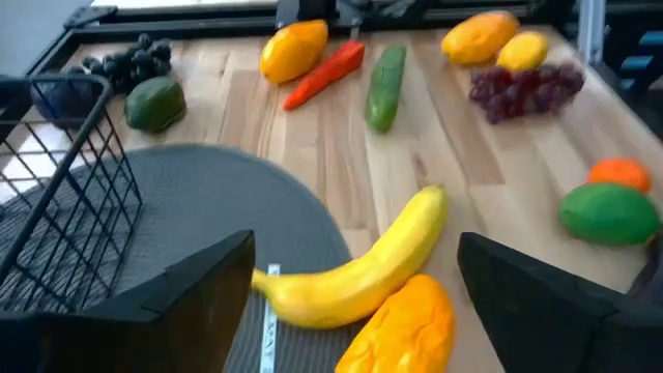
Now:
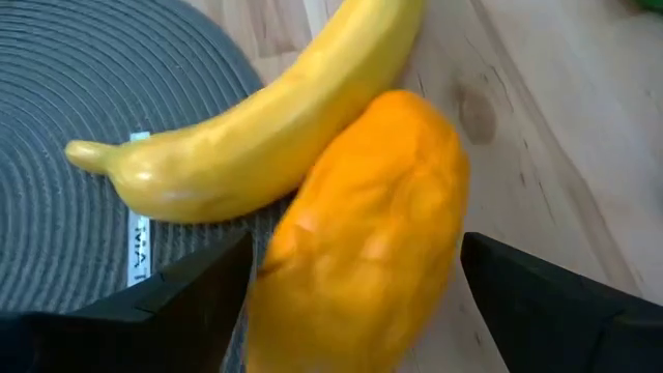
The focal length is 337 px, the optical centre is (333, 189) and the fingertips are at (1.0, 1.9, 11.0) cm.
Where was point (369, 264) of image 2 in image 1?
[403, 367]
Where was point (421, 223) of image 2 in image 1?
[428, 351]
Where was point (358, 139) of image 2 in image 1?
[402, 300]
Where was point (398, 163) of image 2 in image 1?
[422, 317]
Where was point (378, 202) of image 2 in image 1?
[410, 336]
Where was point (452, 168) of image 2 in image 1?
[447, 324]
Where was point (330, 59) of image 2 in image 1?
[393, 252]
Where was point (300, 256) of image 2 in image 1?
[369, 356]
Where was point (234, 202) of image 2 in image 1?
[333, 320]
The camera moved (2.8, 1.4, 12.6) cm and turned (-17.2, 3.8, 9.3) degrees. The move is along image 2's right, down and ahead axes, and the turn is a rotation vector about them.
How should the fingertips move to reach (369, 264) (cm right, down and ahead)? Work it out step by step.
Same point in image 1: (403, 367)
Lens distortion: small, but the parallax is too slight for a reliable depth
Depth by eye ≈ 8.6 cm
Right of the camera = (x - centre x) * depth / focal length = (369 - 333) * 8.6 / 337 = 0.9 cm
Down from the camera = (y - centre y) * depth / focal length = (264 - 189) * 8.6 / 337 = 1.9 cm
From the fingertips = (right, down, depth) - fingertips = (0.9, 1.9, 8.6) - (1.0, 1.9, 11.0) = (-0.1, 0.0, -2.4) cm
Would the fingertips close on that exact spot? yes
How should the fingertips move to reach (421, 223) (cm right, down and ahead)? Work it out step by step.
Same point in image 1: (428, 351)
Lens distortion: small
Corrected for the turn = (428, 351) rotated by (17.2, -3.8, -9.3) degrees = (412, 224)
Disparity in x = 412 - 421 = -9 px, too small to triangulate
Depth by eye ≈ 9.1 cm
Right of the camera = (x - centre x) * depth / focal length = (421 - 333) * 9.1 / 337 = 2.4 cm
Down from the camera = (y - centre y) * depth / focal length = (223 - 189) * 9.1 / 337 = 0.9 cm
From the fingertips = (right, down, depth) - fingertips = (2.4, 0.9, 9.1) - (1.0, 1.9, 11.0) = (1.4, -1.0, -1.9) cm
Would the fingertips close on that exact spot? maybe
